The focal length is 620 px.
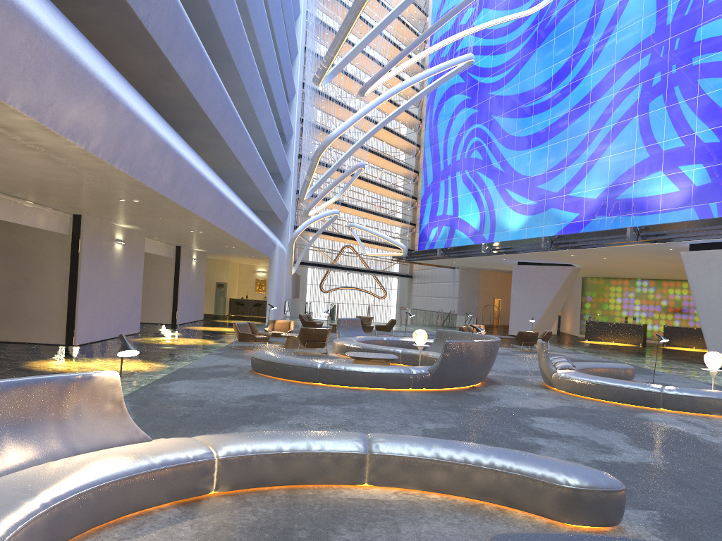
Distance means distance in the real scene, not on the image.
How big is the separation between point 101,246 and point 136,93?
847 cm

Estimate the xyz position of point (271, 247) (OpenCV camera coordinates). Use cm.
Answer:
(-449, -221, 3123)

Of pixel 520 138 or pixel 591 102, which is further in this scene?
pixel 520 138

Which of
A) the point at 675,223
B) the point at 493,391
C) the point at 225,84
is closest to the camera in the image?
the point at 493,391

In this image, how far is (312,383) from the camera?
12.0 m

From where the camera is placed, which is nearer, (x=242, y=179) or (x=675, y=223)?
(x=675, y=223)

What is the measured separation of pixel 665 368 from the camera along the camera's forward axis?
19970 millimetres

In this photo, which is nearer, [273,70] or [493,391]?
[493,391]

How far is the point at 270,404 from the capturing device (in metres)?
9.55

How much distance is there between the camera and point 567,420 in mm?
9699

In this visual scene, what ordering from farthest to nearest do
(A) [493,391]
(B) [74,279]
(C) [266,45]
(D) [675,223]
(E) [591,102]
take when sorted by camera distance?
(E) [591,102] > (C) [266,45] > (D) [675,223] > (B) [74,279] > (A) [493,391]

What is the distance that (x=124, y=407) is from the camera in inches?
209

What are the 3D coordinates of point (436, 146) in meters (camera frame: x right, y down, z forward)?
(4.93, -9.56, 40.99)

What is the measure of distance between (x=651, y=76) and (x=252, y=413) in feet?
72.0

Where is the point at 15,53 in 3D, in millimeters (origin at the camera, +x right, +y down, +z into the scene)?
(-3293, -2268, 5950)

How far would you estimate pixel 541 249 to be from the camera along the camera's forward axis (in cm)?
2708

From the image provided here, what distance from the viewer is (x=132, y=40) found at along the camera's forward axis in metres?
12.9

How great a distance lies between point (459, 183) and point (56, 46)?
107 ft

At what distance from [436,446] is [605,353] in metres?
21.4

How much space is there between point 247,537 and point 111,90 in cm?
620

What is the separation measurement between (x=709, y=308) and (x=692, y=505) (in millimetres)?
17743

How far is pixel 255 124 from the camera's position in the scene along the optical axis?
28.2 metres

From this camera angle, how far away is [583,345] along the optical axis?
29.4 m
